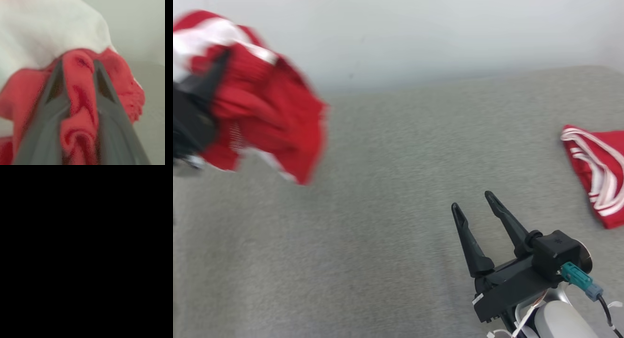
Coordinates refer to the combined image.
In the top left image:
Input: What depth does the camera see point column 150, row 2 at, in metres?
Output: about 0.710 metres
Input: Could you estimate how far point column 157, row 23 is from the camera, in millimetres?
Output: about 813 millimetres
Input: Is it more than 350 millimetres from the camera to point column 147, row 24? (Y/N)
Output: Y
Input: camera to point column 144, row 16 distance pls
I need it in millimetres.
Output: about 754 millimetres
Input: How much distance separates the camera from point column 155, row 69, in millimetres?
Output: about 746 millimetres
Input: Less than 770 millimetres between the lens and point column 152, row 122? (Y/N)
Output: Y
